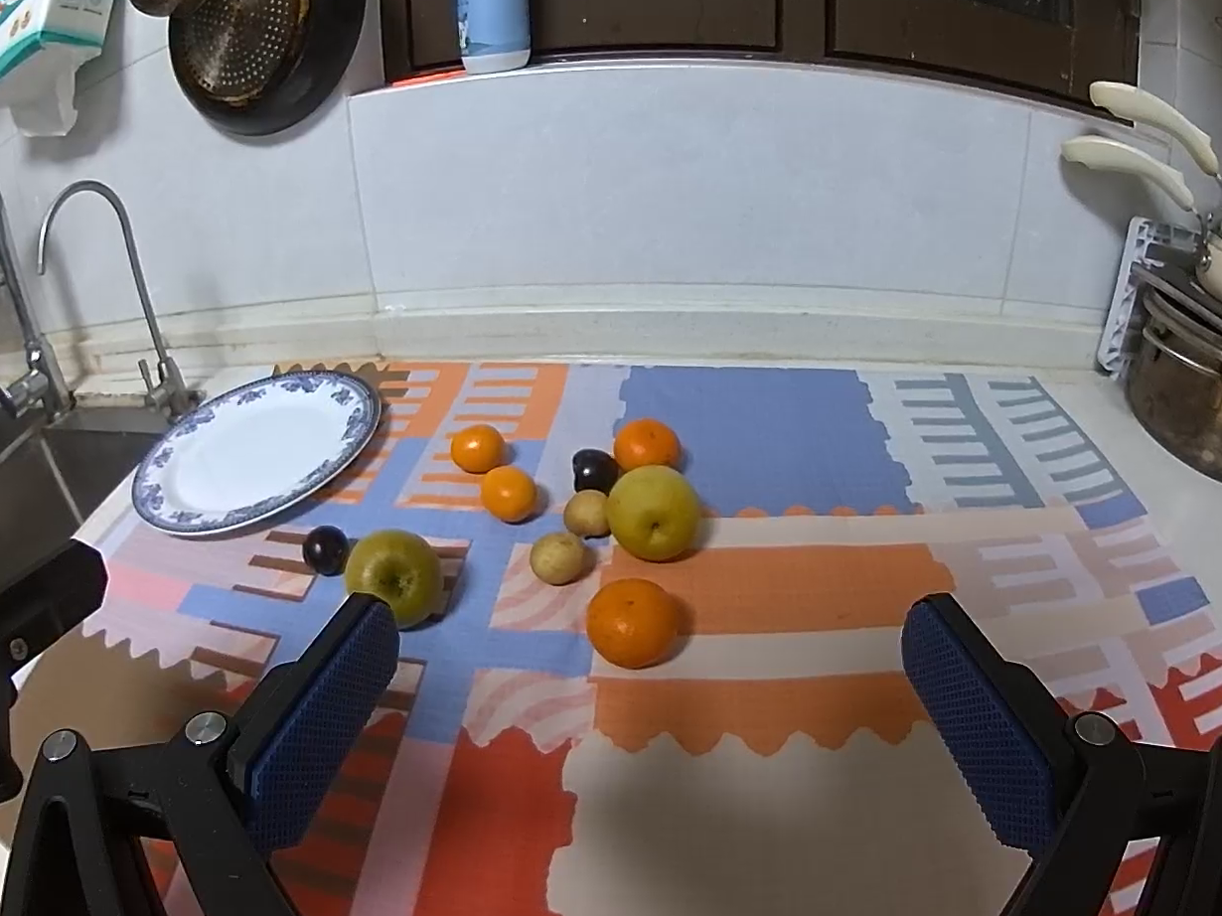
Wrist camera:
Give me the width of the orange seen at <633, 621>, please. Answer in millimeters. 40 mm.
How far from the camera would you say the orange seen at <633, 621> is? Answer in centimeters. 24.7 cm.
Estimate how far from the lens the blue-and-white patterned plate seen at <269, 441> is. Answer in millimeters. 413 mm.
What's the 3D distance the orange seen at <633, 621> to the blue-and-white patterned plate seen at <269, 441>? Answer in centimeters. 34.2 cm.
